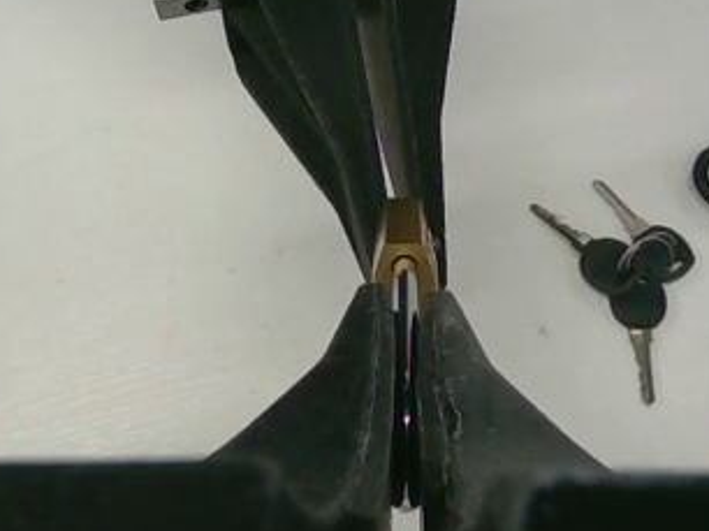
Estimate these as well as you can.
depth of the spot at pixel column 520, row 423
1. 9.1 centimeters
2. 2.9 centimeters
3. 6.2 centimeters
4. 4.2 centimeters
1. 9.1 centimeters
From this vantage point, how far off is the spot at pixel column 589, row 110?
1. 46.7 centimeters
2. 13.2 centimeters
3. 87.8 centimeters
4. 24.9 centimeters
1. 46.7 centimeters
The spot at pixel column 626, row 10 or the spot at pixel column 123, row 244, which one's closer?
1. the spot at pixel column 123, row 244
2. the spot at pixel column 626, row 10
1. the spot at pixel column 123, row 244
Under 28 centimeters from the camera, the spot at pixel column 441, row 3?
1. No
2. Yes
2. Yes
